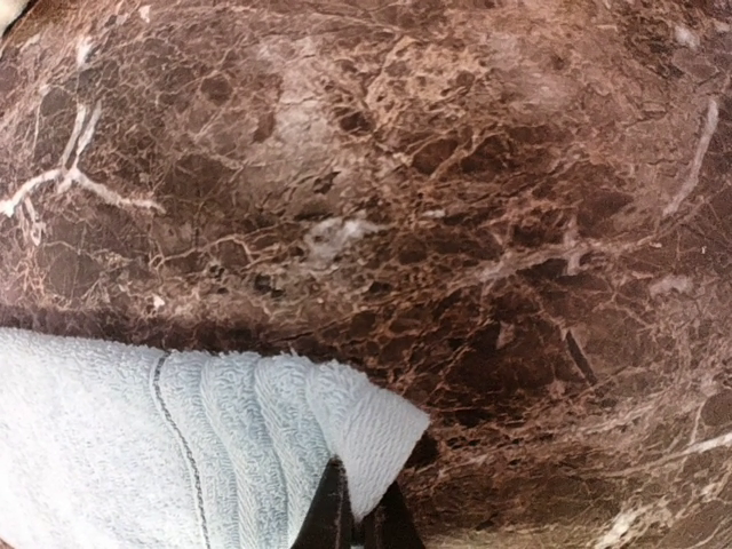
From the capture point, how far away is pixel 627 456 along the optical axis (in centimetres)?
8.3

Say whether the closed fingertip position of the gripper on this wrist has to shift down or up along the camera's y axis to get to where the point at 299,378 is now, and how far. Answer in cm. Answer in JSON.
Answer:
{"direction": "up", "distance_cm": 2.7}

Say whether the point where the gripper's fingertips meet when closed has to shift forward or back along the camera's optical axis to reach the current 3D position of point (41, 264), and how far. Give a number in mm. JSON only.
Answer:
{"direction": "forward", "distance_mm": 19}

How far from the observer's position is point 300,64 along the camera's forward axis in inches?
3.56

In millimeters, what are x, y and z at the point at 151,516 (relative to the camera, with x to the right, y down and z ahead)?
(-71, 84, 106)

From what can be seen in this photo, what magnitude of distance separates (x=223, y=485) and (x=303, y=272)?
6.8 cm

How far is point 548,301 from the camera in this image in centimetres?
8.5

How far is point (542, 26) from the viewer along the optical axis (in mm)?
78

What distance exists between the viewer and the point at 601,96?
78mm

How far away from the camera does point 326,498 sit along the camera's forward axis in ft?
0.236

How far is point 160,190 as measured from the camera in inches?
3.95

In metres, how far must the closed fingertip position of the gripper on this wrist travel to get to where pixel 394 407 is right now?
0.023

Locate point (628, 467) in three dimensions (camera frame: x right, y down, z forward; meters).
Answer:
(0.077, 0.054, 0.083)

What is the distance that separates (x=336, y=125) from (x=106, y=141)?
7.6 cm

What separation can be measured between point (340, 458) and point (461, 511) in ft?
0.142

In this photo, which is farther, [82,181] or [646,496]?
[82,181]

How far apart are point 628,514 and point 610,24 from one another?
14.1cm

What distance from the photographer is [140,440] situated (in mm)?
103

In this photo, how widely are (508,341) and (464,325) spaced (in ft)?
0.038

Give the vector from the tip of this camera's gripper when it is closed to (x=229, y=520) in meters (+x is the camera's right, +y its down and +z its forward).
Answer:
(-0.040, 0.024, 0.007)

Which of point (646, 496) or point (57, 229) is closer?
point (646, 496)

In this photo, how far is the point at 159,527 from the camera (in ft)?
0.347

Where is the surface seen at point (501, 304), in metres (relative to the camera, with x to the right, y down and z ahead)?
(0.034, 0.007, 0.087)

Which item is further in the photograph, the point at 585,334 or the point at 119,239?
the point at 119,239

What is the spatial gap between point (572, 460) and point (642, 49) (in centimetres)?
11.3
